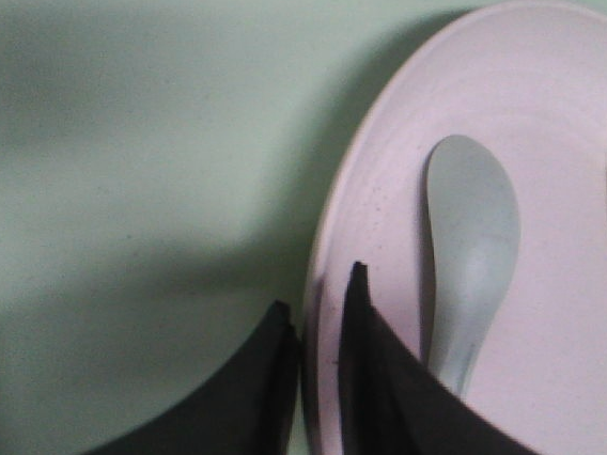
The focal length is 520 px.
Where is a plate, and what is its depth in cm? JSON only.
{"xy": [545, 80], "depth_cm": 19.5}
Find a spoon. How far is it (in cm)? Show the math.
Pixel: (471, 195)
Endpoints: (472, 140), (473, 362)
Size in pixels = √((473 - 472)² + (362 - 140)²) = 222 px
True size ≈ 7.6 cm
Depth = focal length · true size / size in pixels = 520 · 7.6 / 222 = 17.8 cm
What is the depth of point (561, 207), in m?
0.210
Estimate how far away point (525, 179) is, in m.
0.201
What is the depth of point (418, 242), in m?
0.172
